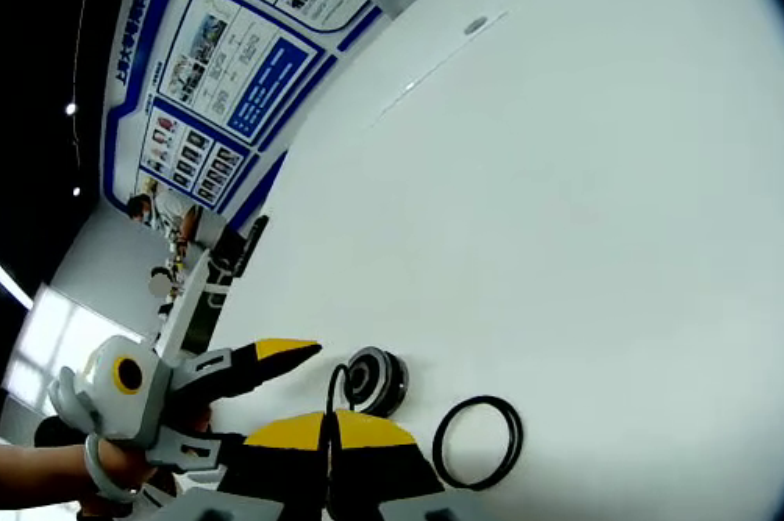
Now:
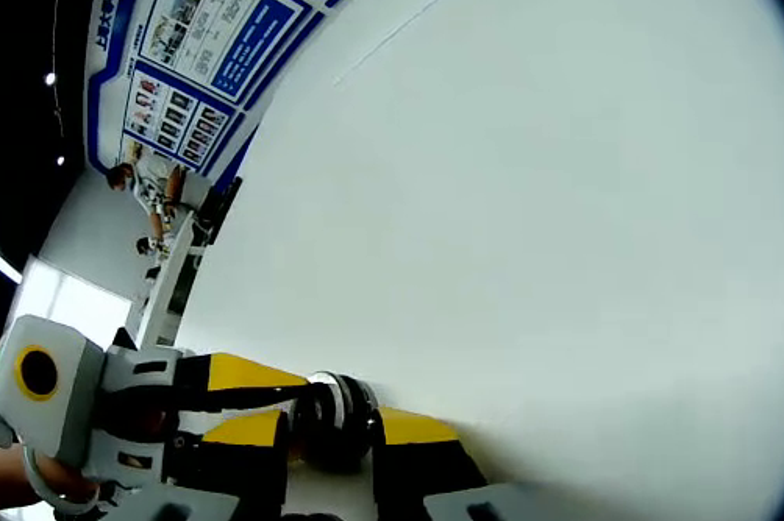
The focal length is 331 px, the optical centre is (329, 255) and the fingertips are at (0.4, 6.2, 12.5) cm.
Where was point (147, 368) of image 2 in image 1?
[207, 364]
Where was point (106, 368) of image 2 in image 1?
[174, 373]
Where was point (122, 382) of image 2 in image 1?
[187, 380]
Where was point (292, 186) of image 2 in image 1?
[321, 224]
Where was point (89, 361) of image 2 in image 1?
[162, 367]
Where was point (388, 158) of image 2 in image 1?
[404, 200]
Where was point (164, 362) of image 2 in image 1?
[221, 356]
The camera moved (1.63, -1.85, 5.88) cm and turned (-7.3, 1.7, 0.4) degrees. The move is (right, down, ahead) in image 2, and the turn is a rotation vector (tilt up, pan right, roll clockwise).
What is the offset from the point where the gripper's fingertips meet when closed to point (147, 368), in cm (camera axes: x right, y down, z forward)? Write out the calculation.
Match in image 1: (207, 364)
Lens distortion: too large to triangulate
Depth by eye ≈ 15.3 cm
Right of the camera ≈ -9.9 cm
Down from the camera ≈ 6.2 cm
From the fingertips = (right, down, depth) - fingertips = (-9.9, 6.2, 15.3) - (0.4, 6.2, 12.5) = (-10.3, 0.0, 2.8) cm
Would the fingertips close on that exact spot? no
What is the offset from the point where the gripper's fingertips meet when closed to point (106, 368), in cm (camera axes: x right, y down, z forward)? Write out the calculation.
Match in image 1: (174, 373)
Lens distortion: too large to triangulate
Depth by eye ≈ 14.9 cm
Right of the camera ≈ -12.7 cm
Down from the camera ≈ 6.5 cm
From the fingertips = (right, down, depth) - fingertips = (-12.7, 6.5, 14.9) - (0.4, 6.2, 12.5) = (-13.1, 0.3, 2.4) cm
Would the fingertips close on that exact spot? no
